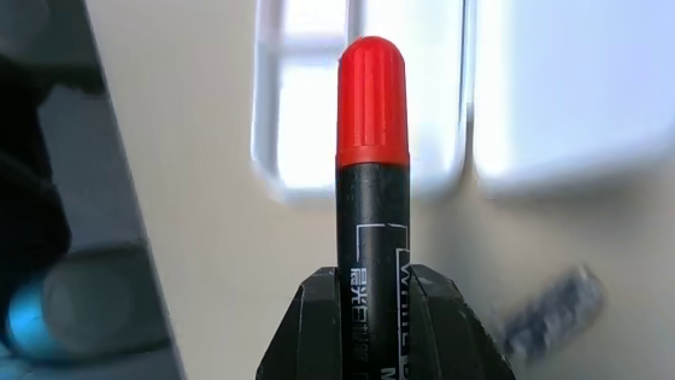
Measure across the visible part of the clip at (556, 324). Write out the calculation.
True span ≈ 2.3 cm
Opposite edges: (535, 295), (569, 342)
Span in the image = √((569 − 535)² + (342 − 295)²) = 58 px
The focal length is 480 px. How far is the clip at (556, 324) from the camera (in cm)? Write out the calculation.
Distance = focal length × true span ÷ span in the image = 480 × 2.3 ÷ 58 = 19.0 cm
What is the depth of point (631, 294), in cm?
18.7
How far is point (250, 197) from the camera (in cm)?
21.2
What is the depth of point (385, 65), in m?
0.118
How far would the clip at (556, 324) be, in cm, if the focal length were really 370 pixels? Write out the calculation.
Distance = focal length × true span ÷ span in the image = 370 × 2.3 ÷ 58 = 14.7 cm
